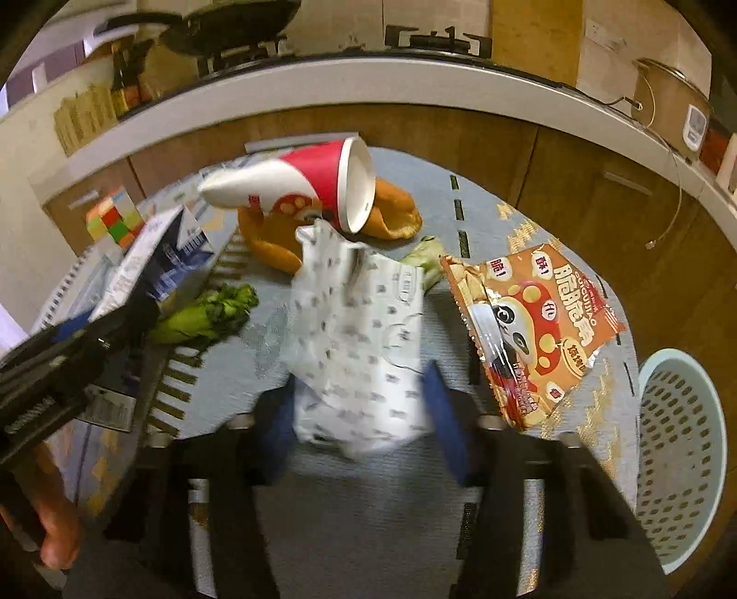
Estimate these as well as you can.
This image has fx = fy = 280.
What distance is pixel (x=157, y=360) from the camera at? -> 137 millimeters
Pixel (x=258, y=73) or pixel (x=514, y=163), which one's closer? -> pixel (x=258, y=73)
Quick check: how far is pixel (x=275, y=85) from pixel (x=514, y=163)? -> 307 millimeters
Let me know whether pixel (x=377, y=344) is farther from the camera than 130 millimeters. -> no
